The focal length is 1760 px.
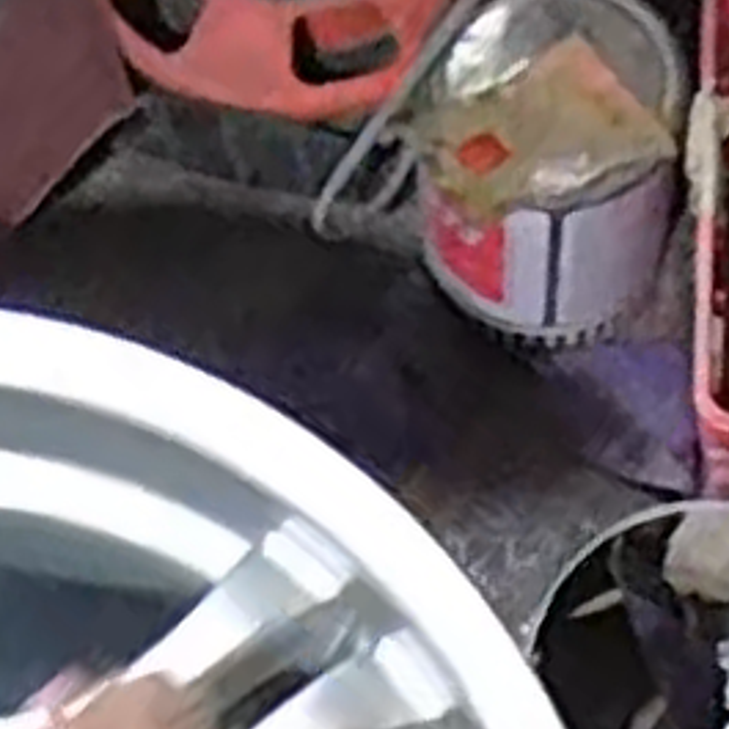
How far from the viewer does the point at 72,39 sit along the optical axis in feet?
2.624

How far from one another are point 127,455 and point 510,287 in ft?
0.727

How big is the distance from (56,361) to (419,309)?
250mm

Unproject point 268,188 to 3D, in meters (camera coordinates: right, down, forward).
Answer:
(-0.040, -0.075, 0.766)

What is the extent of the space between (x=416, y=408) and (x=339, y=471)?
243 millimetres

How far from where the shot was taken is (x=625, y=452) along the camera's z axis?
0.732 metres

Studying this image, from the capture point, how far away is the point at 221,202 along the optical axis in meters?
0.784

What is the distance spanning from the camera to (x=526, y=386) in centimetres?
75.2

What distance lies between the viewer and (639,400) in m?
0.737

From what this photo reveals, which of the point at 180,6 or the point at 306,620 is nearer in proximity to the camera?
the point at 306,620

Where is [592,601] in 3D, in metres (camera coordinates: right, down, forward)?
(0.086, 0.089, 0.657)

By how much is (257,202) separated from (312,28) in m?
0.080

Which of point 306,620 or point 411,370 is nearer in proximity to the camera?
point 306,620

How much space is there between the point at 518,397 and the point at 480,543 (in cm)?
6.5

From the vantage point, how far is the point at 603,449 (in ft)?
2.412

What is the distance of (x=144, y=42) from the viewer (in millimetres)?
745

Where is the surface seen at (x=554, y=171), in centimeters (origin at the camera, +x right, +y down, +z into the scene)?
(6.9, -6.9, 63.7)

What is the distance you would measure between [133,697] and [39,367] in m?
0.117

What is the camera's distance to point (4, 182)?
78.7 centimetres

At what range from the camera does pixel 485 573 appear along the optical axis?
2.392ft
